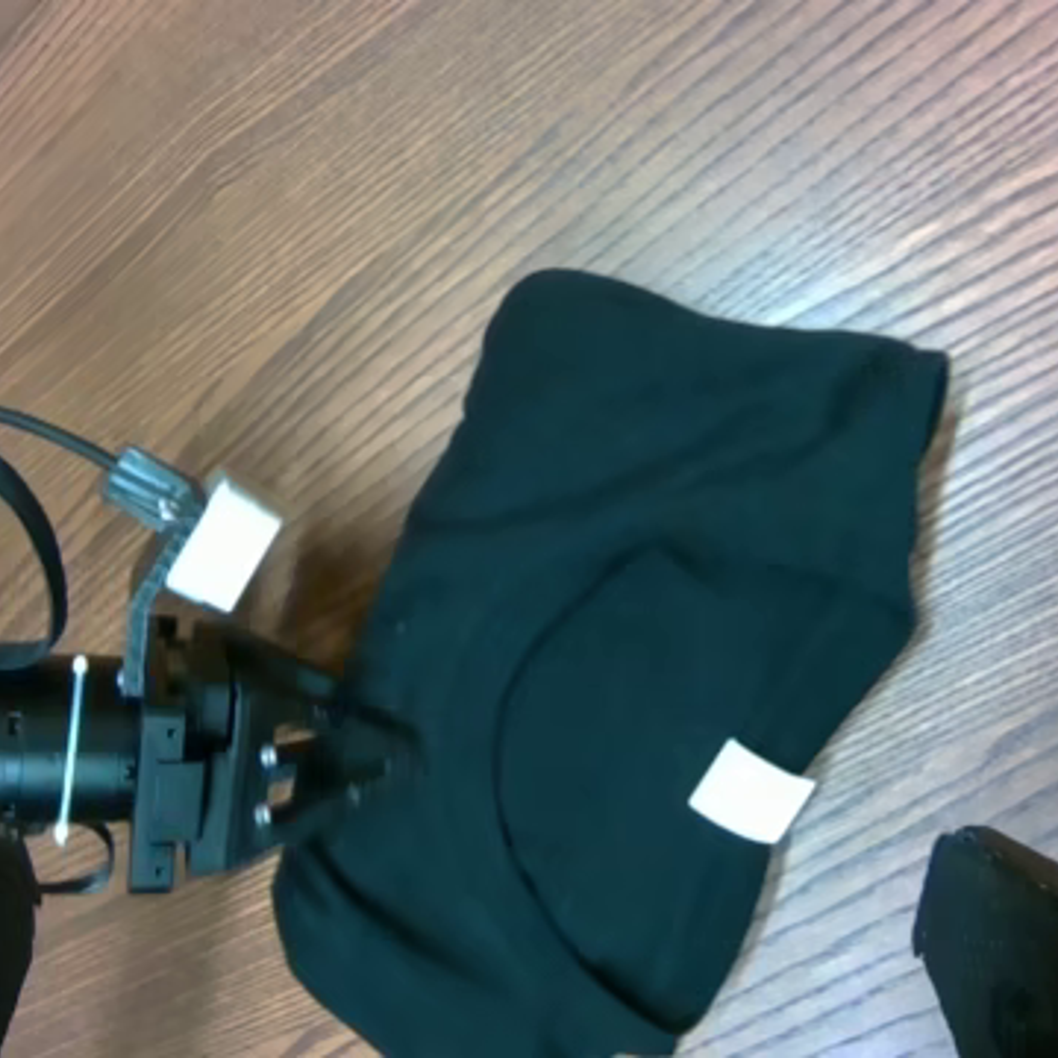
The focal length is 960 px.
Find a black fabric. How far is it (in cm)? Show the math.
Position in the image: (645, 606)
Edge pixels: (381, 594), (807, 761)
Span in the image = √((807 − 381)² + (761 − 594)²) = 458 px
True span ≈ 16.9 cm
Distance from the camera = focal length × true span / span in the image = 960 × 16.9 / 458 = 35.4 cm
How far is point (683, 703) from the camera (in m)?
0.339
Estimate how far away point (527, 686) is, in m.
0.363
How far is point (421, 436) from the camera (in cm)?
40.8
